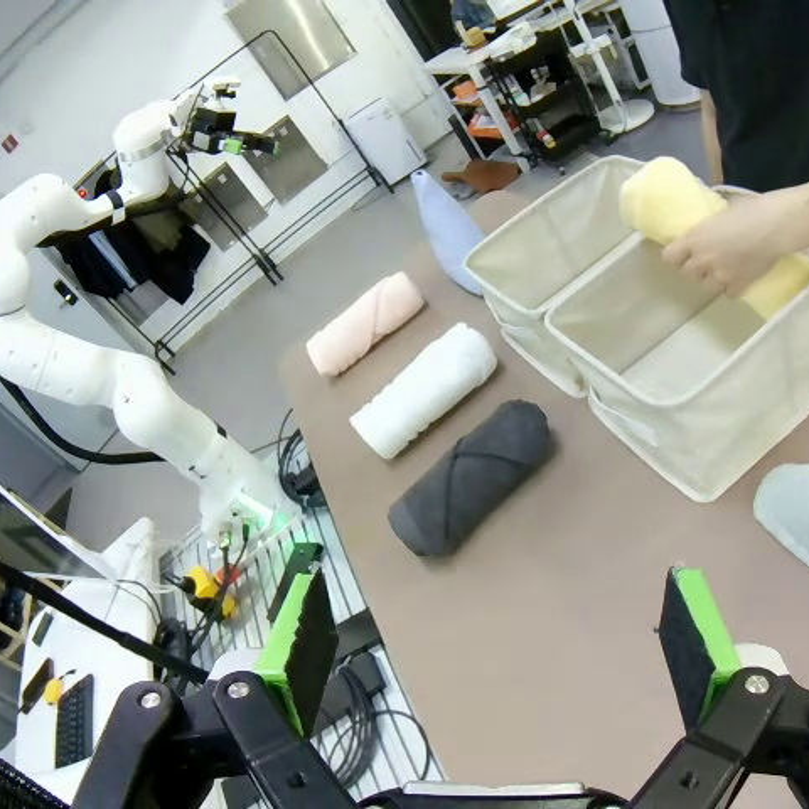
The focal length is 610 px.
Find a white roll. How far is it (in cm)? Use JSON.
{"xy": [455, 363], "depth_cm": 79.9}
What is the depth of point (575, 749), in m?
0.475
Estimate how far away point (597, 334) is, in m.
0.680
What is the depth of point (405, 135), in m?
4.060
